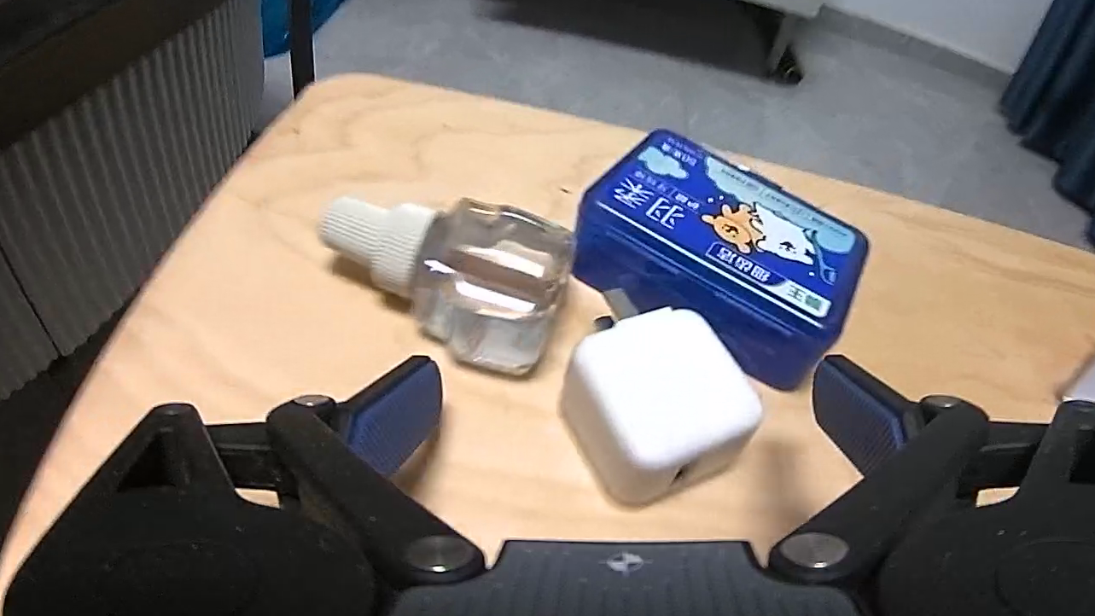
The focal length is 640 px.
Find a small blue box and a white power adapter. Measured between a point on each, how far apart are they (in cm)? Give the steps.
Small blue box: at (676, 226), depth ≈ 19.6 cm
White power adapter: at (657, 403), depth ≈ 14.9 cm
Difference in the image plane ≈ 4.3 cm
Depth difference = 19.6 − 14.9 = 4.7 cm
Total distance = √(difference in the image plane² + depth difference²) = √(4.3² + 4.7²) = 6.4 cm
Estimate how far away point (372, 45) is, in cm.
102.9
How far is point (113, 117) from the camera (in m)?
0.251
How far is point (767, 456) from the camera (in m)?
0.178
